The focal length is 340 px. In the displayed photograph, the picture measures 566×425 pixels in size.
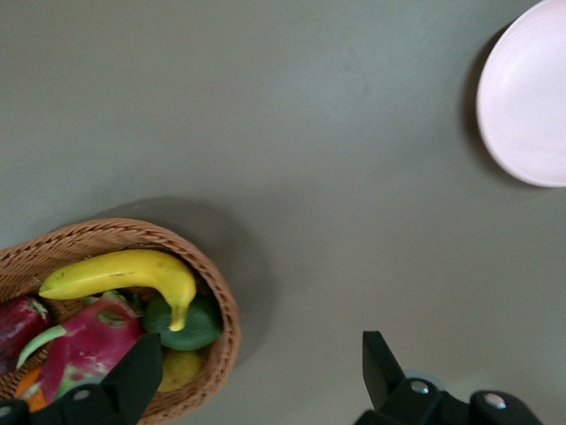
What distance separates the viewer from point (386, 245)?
0.418 meters

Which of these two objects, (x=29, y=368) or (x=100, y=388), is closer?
(x=100, y=388)

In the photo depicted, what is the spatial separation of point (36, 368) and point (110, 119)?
282 millimetres

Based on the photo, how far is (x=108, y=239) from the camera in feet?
1.196

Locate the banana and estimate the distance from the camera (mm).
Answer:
[125, 274], 365 mm

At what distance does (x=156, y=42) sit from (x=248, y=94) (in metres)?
0.115

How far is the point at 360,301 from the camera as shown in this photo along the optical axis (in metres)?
0.433

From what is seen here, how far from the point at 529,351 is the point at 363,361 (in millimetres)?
431

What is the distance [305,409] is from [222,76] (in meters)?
0.440

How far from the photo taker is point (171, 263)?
35.9 centimetres

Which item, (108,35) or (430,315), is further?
(430,315)

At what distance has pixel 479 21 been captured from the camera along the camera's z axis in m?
0.367

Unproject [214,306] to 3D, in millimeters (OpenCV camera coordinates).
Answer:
(-77, 102, 374)

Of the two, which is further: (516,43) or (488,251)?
(488,251)

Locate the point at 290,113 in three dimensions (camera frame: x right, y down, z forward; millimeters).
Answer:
(6, -113, 388)

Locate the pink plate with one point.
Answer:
(531, 98)

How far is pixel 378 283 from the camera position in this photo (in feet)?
1.403

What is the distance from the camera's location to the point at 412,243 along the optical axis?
0.417 m

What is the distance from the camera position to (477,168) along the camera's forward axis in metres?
0.398
